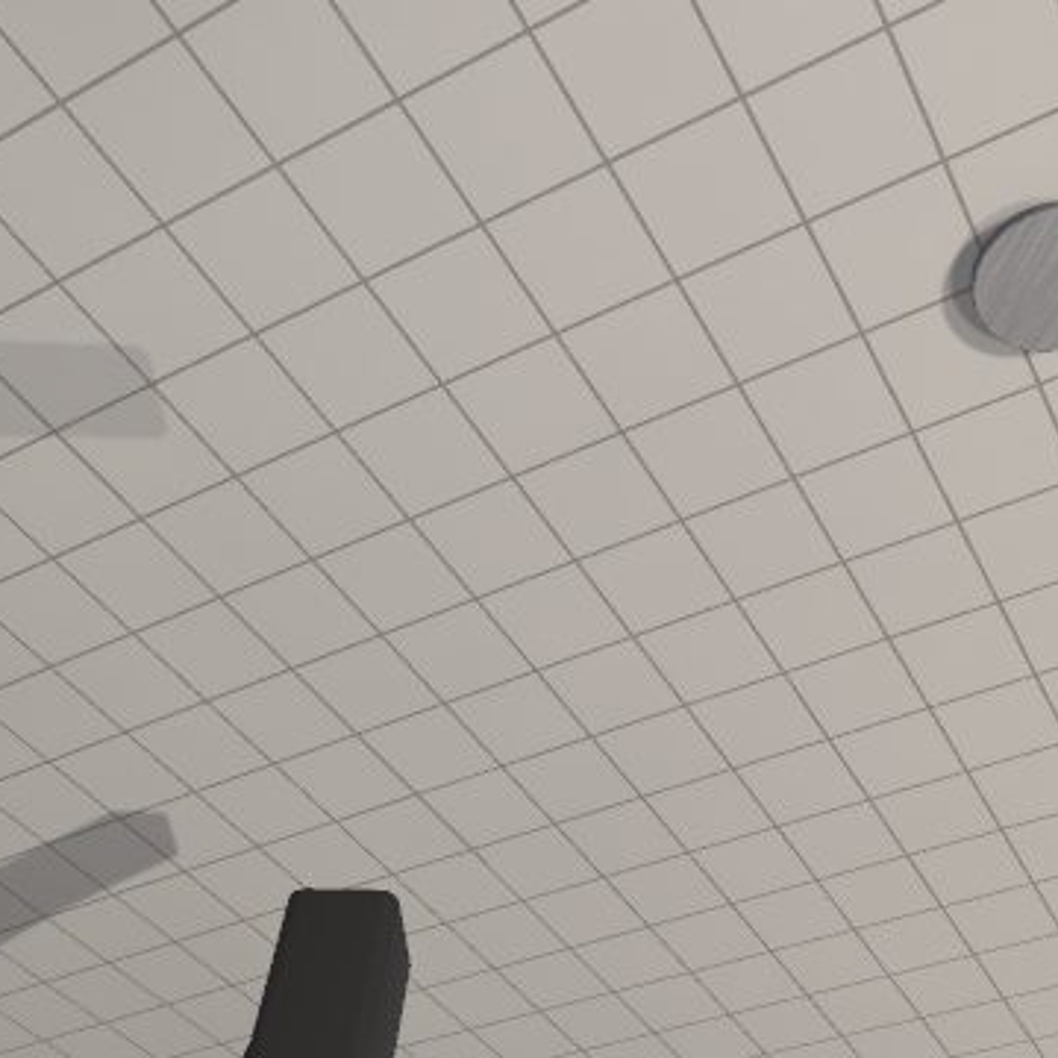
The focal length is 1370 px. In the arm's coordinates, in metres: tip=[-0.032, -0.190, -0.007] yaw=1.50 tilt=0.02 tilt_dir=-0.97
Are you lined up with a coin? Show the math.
Coin: pixel (1056, 277)
Going straight down, the gripper lands at: (760, 395)
Gap right in the picture ≈ 0.034 m
Gap up in the picture ≈ 0.019 m
Picture right, in the arm's axes = (cos(yaw), sin(yaw)) = (cos(1.50), sin(1.50)) = (0.071, 0.997)
Picture up, in the arm's axes = (-sin(yaw), cos(yaw)) = (-0.997, 0.071)
Move = gap right × picture right + gap up × picture up = 0.034 × (0.071, 0.997) + 0.019 × (-0.997, 0.071) = (-0.017, 0.035) m
Target = tip + move = (-0.032, -0.190) + (-0.017, 0.035) = (-0.049, -0.155) m
Length of the move = √((-0.017)² + 0.035²) = 0.039 m
Lined up (within 0.02 m)? 0.039 ≥ 0.02, so no
